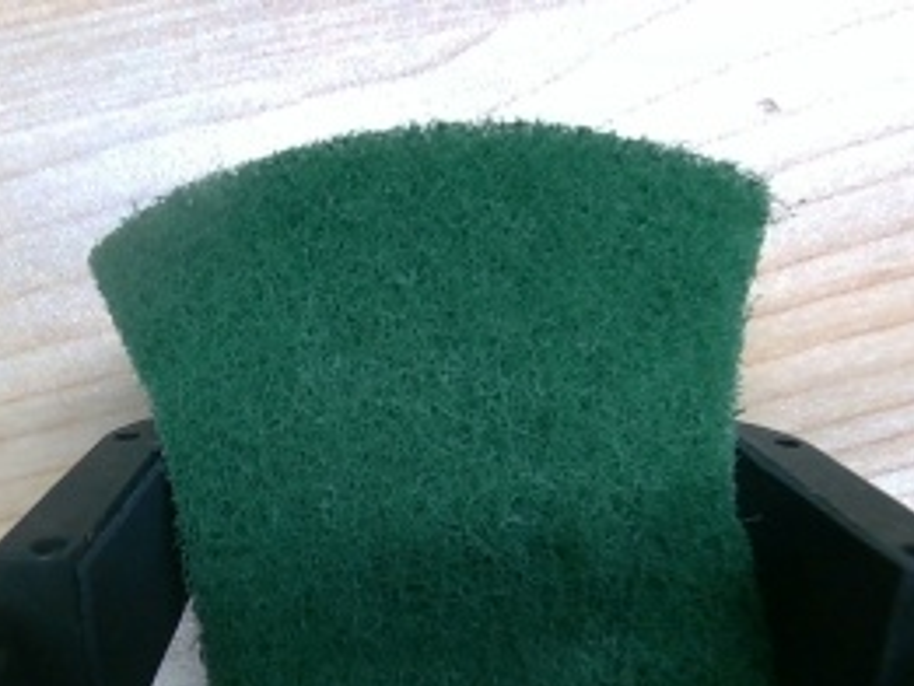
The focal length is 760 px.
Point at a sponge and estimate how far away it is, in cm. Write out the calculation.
Pixel: (421, 306)
Edge pixels: (181, 519), (729, 470)
Size in pixels = √((729 - 181)² + (519 - 470)²) = 550 px
Real size ≈ 5.2 cm
Distance = focal length · real size / size in pixels = 760 · 5.2 / 550 = 7.2 cm
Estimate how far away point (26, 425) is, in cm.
11.0
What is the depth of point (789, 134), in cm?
10.9
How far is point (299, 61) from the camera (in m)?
0.111
